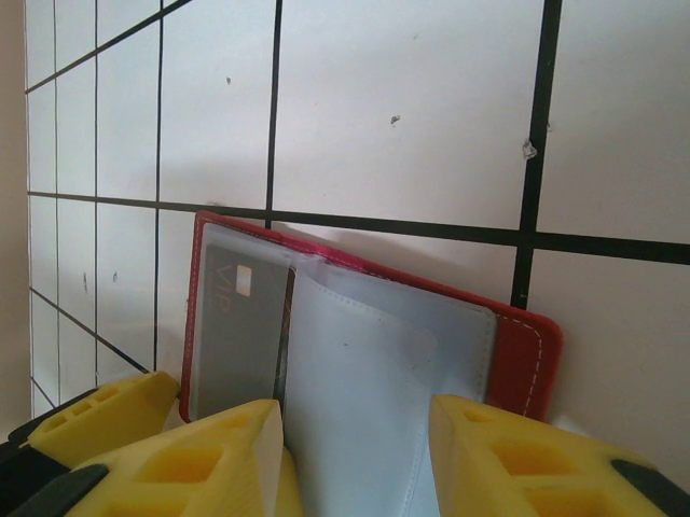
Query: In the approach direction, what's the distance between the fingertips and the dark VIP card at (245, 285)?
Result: 0.078 meters.
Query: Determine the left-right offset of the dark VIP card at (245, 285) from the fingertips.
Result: Left 0.041 meters.
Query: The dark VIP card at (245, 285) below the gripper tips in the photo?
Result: No.
